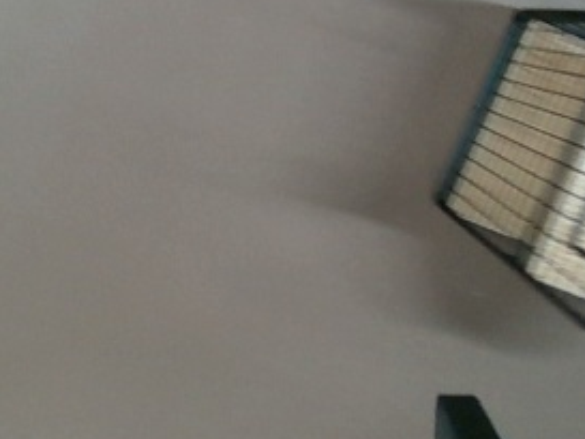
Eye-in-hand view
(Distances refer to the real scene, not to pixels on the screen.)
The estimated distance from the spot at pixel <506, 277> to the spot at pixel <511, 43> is 7 inches.
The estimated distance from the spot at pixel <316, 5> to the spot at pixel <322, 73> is 2 inches.
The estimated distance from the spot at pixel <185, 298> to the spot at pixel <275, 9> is 9 inches.
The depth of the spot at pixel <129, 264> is 25 inches.
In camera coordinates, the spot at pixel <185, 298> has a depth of 25 inches.
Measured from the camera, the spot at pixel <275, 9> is 23 inches away.
